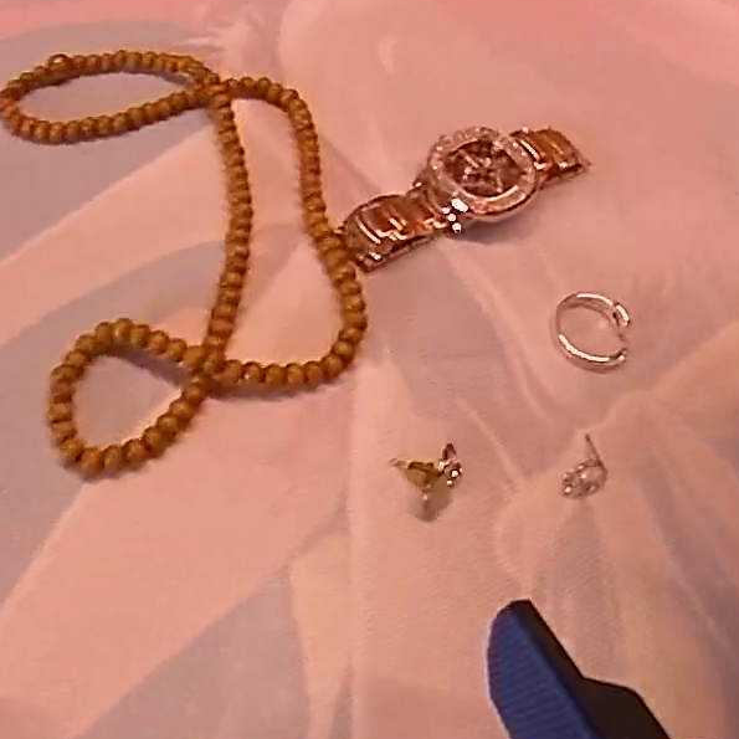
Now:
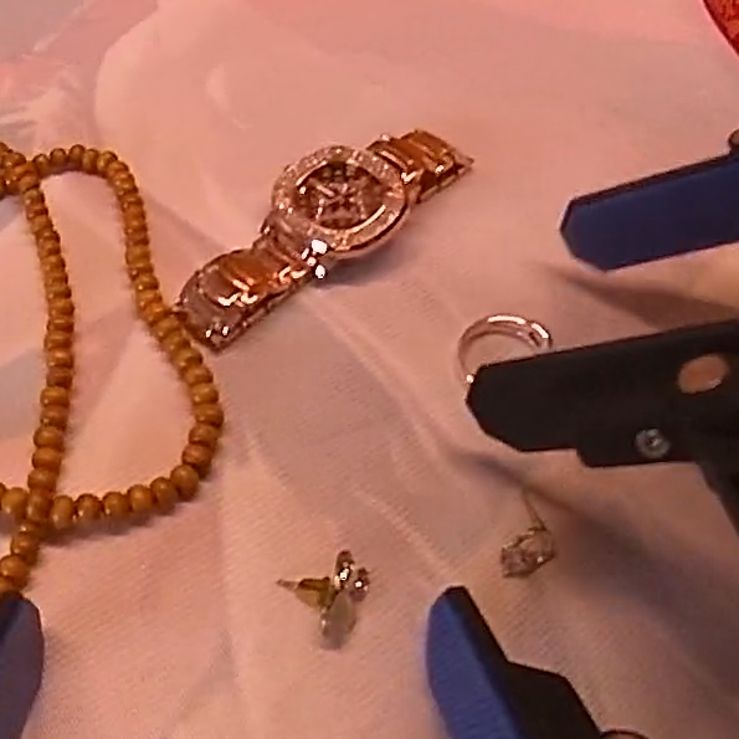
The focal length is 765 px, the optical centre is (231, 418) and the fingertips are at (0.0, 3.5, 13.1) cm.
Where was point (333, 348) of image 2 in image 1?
[458, 289]
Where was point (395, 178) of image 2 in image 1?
[530, 164]
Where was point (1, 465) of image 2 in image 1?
[181, 326]
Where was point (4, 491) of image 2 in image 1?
[185, 346]
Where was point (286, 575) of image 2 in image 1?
[399, 456]
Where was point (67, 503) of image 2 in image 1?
[237, 366]
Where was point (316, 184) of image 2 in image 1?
[465, 155]
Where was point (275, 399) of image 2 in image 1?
[407, 319]
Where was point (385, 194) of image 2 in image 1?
[520, 176]
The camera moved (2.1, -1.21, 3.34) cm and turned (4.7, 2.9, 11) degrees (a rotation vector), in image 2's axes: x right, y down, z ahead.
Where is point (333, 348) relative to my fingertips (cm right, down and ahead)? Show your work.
In image 1: (458, 289)
Lens distortion: too large to triangulate
Depth by eye ≈ 15.7 cm
Right of the camera = (x − centre x) × depth / focal length = (333 − 231) × 15.7 / 765 = 2.1 cm
Down from the camera = (y − centre y) × depth / focal length = (348 − 418) × 15.7 / 765 = -1.4 cm
From the fingertips = (right, down, depth) − fingertips = (2.1, -1.4, 15.7) − (0.0, 3.5, 13.1) = (2.1, -4.9, 2.6) cm
Is that point where the fingertips would close? no
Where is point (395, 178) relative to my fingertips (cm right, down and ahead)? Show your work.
In image 1: (530, 164)
Lens distortion: too large to triangulate
Depth by eye ≈ 16.5 cm
Right of the camera ≈ 3.7 cm
Down from the camera ≈ -5.5 cm
From the fingertips = (right, down, depth) − fingertips = (3.7, -5.5, 16.5) − (0.0, 3.5, 13.1) = (3.7, -9.0, 3.4) cm
Is that point where the fingertips would close? no
